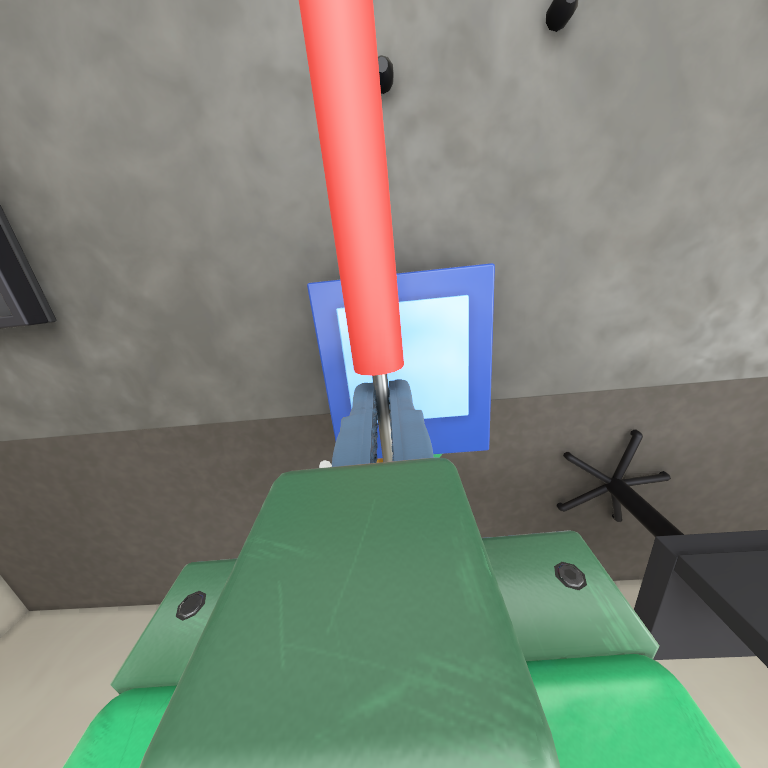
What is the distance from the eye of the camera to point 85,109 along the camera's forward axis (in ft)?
0.712

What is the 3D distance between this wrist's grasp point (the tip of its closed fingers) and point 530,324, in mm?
178

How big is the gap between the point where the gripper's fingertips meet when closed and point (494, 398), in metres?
0.168

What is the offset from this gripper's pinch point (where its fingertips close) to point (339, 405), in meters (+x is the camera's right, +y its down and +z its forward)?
(-0.038, 0.013, 0.084)

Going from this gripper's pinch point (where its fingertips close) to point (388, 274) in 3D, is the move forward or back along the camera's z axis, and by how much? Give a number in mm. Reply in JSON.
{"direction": "back", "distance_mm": 42}

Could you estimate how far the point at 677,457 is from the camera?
46.58 inches

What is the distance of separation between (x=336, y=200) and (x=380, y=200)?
0.057 ft

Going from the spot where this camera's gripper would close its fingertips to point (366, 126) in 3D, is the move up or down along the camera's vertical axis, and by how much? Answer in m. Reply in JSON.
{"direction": "up", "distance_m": 0.100}

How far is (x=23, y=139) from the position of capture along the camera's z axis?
224mm

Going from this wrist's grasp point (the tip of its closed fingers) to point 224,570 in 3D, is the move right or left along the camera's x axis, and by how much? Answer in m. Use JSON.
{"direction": "left", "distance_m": 0.031}

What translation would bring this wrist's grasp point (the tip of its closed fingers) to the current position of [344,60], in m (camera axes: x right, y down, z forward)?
(-0.013, -0.116, -0.070)

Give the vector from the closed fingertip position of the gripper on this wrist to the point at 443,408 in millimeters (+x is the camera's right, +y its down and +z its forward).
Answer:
(51, 15, 79)

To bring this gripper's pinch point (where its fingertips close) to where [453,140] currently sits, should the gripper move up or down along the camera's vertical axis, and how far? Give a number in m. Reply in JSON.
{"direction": "up", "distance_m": 0.190}

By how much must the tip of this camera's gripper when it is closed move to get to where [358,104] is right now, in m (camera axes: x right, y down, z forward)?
(-0.009, -0.105, -0.065)

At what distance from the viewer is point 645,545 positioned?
4.439ft

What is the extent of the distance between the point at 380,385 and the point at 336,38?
0.128 m

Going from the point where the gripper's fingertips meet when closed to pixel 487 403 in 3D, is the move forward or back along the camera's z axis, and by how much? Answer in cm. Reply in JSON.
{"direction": "forward", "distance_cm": 8.1}

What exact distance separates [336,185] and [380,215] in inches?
0.78

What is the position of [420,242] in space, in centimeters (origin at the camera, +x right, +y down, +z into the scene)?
(3.1, -11.9, 24.5)

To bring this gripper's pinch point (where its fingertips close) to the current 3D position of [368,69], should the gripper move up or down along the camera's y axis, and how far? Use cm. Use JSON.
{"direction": "up", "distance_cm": 11.6}
